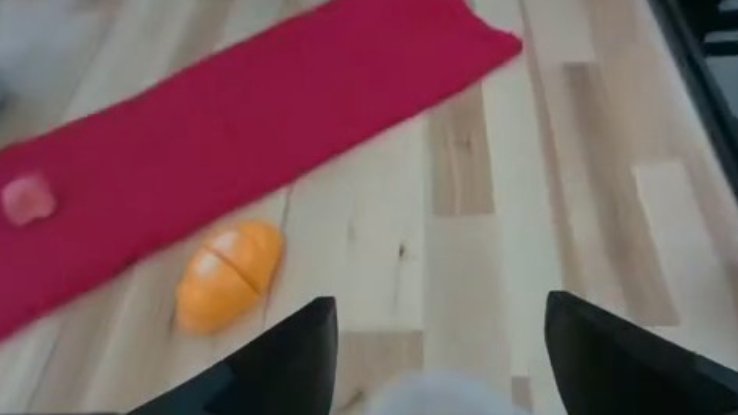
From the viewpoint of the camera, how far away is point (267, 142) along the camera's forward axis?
0.36 m

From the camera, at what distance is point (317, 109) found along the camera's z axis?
0.37m

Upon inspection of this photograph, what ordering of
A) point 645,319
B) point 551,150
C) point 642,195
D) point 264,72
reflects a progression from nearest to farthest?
point 645,319, point 642,195, point 551,150, point 264,72

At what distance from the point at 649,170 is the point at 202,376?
0.32 m

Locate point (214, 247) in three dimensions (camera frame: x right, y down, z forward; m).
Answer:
(-0.084, 0.022, 0.280)

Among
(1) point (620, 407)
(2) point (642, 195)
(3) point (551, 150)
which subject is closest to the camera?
(1) point (620, 407)

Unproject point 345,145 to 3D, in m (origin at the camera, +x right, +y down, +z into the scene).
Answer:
(-0.016, -0.042, 0.352)

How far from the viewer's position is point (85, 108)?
419mm

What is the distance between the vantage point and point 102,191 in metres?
0.36

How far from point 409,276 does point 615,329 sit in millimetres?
211

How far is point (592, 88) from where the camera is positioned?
1.176ft

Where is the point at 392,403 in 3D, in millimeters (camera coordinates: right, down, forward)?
(12, 99, 250)

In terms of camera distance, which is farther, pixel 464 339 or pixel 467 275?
pixel 467 275

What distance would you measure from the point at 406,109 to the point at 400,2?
117 millimetres

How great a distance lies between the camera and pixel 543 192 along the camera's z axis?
31.2cm

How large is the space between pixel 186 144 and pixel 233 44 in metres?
0.10

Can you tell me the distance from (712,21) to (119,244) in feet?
2.10

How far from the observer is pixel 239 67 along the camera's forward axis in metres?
0.41

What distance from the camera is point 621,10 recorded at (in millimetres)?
405

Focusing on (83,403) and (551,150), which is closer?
(83,403)

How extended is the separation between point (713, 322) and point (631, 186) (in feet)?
0.30

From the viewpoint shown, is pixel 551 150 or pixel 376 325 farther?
pixel 551 150

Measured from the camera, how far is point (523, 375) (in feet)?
0.81
